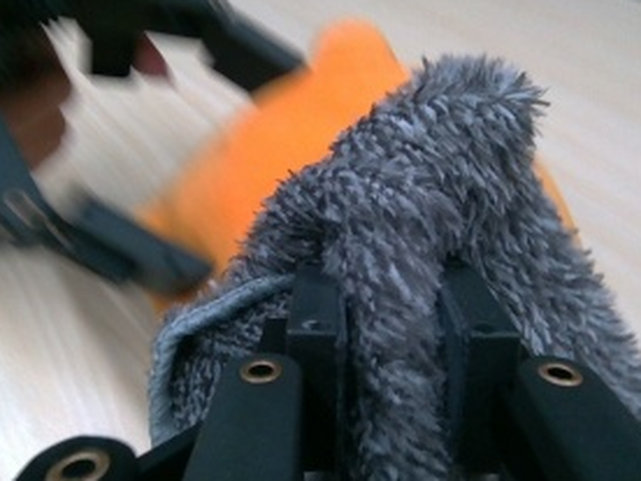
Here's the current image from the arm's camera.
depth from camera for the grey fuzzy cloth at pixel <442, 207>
8.4 cm, roughly.
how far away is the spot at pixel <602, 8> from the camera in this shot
Close to 42.0 cm.
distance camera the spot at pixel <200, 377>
Close to 9.6 cm.
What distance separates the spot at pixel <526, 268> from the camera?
The spot at pixel <526, 268> sits about 9.3 cm away.
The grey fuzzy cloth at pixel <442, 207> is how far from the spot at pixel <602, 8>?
I'd say 44.2 cm.
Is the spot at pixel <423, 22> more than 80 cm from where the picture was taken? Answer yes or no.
No.
